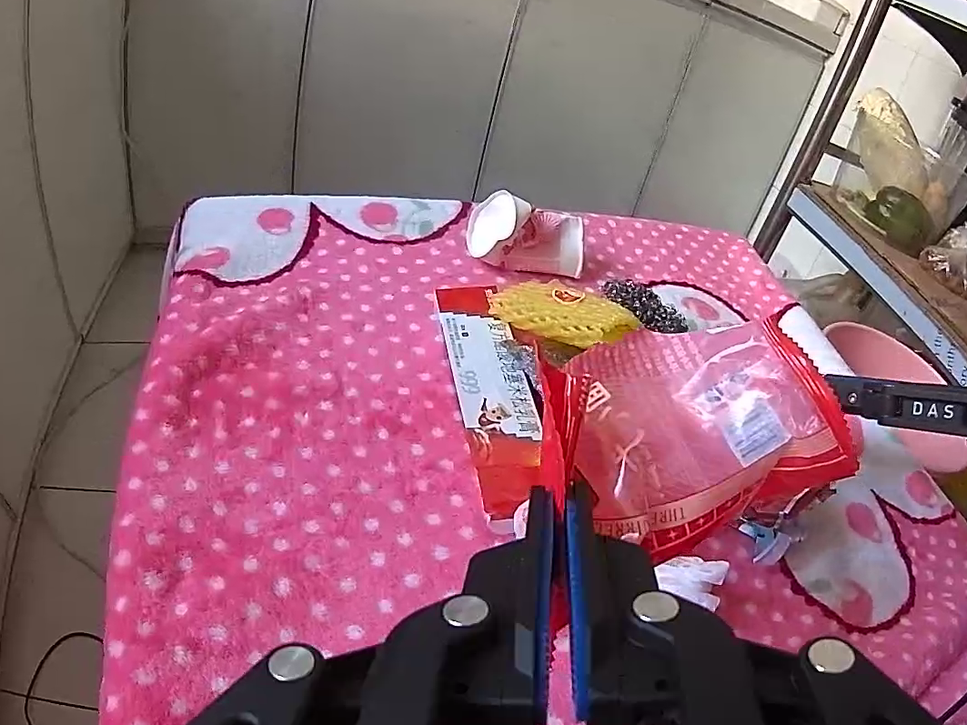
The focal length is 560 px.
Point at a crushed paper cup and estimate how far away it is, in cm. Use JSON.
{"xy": [520, 236], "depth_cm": 40.4}
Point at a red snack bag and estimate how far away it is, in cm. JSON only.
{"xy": [692, 422], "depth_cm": 15.8}
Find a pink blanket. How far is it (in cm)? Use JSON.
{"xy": [298, 491], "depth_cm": 23.3}
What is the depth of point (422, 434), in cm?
28.2
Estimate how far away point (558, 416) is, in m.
0.138
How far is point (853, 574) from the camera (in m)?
0.281
